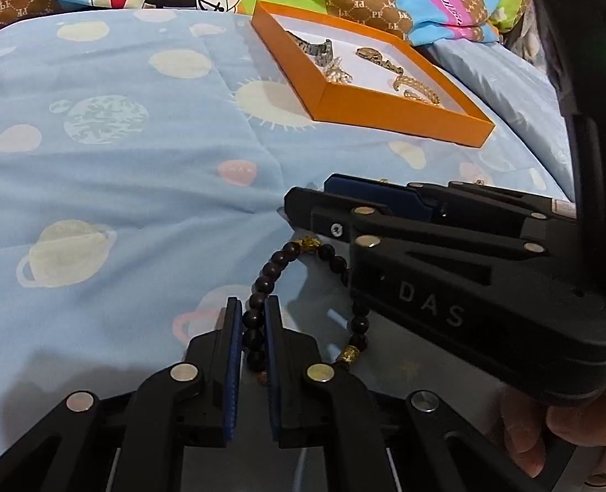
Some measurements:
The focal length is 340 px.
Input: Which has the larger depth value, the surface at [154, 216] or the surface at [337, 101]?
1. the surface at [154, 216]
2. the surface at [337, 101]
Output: 2. the surface at [337, 101]
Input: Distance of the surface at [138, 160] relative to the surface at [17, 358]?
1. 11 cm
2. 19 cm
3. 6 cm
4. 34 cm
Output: 1. 11 cm
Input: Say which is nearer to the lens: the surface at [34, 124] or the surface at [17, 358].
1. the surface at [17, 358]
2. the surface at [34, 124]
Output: 1. the surface at [17, 358]
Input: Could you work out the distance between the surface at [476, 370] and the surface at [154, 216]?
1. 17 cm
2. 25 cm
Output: 1. 17 cm
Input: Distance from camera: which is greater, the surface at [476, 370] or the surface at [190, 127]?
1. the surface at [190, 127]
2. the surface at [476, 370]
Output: 1. the surface at [190, 127]
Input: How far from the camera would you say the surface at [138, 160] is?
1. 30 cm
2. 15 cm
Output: 2. 15 cm
